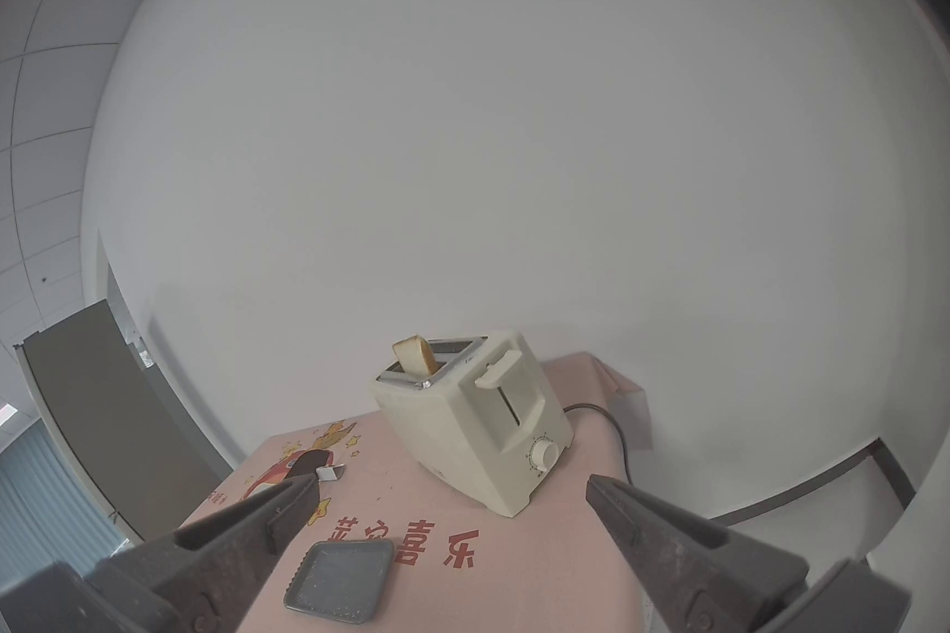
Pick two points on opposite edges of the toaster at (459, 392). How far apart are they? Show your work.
Physical size ≈ 21.1 cm
Endpoints: (395, 345), (556, 462)
Size in pixels = √((556 - 395)² + (462 - 345)²) = 199 px
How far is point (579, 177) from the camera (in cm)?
35.6
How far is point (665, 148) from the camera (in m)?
0.292
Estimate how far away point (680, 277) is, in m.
0.368
